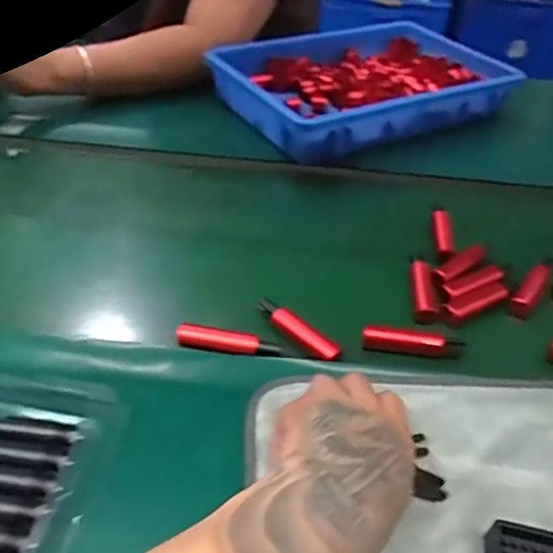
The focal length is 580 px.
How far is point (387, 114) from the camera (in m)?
0.737
